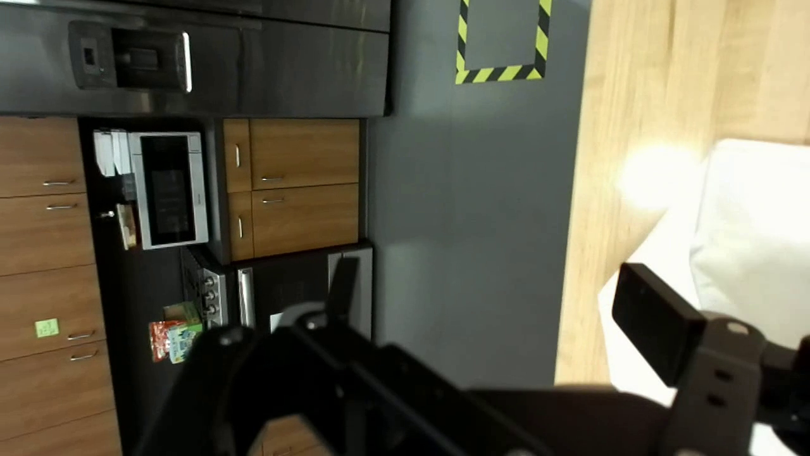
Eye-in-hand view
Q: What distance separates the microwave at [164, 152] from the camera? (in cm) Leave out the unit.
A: 219.0
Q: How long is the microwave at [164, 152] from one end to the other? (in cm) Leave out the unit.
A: 55.1
